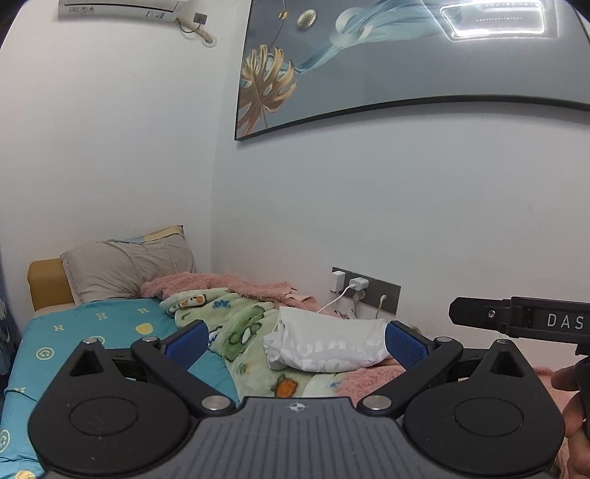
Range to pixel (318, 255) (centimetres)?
approximately 102 centimeters
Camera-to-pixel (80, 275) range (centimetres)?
approximately 100 centimeters
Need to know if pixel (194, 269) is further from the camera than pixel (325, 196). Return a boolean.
true
